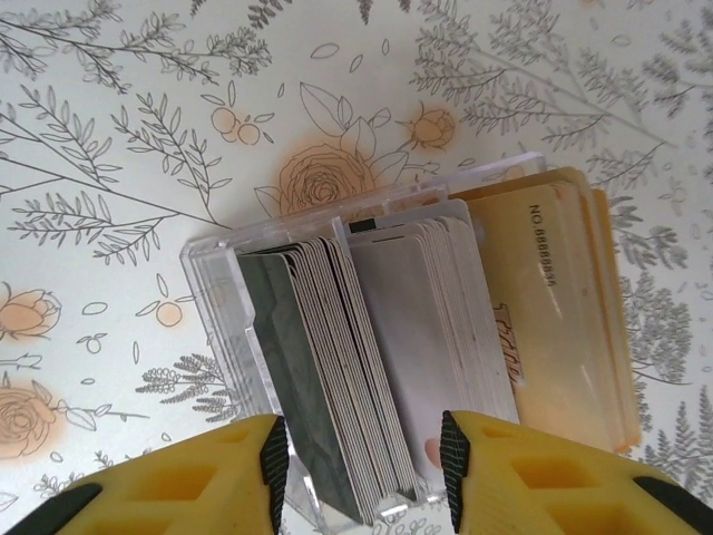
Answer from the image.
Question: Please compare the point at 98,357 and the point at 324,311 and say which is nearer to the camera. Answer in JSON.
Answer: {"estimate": "point at 324,311"}

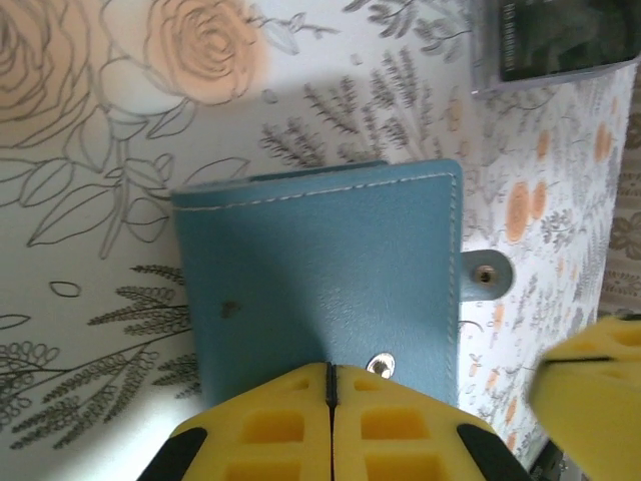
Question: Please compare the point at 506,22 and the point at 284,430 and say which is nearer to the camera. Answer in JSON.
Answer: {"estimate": "point at 284,430"}

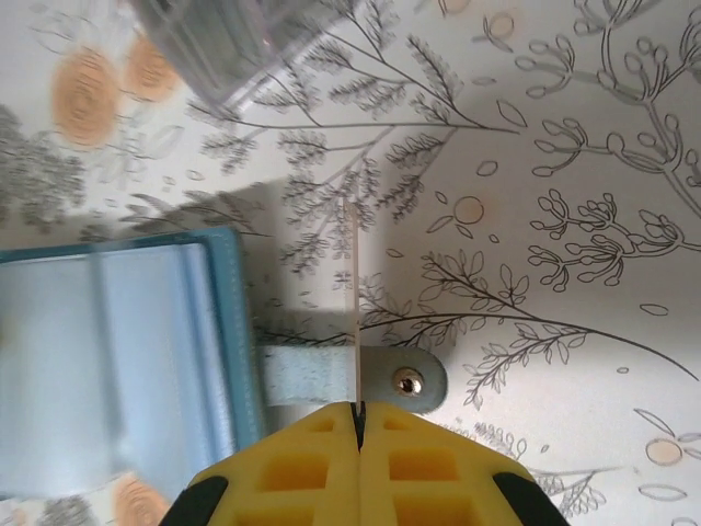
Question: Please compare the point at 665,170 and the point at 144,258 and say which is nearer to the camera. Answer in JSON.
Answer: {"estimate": "point at 665,170"}

